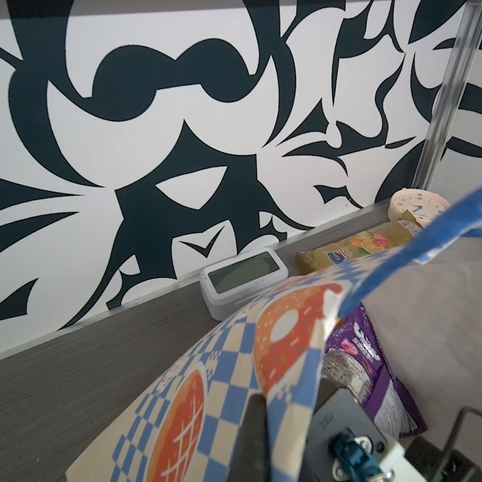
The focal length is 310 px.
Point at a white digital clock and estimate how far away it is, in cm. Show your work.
Pixel: (238, 277)
Opposite edges: (204, 300), (275, 253)
Size in pixels = sqrt((275 - 204)^2 + (300 - 253)^2) = 85 px
Real size: about 14.3 cm
Depth = focal length * real size / size in pixels = 310 * 14.3 / 85 = 52.2 cm
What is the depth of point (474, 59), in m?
0.672
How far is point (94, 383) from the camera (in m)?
0.407
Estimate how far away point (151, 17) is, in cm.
36.9
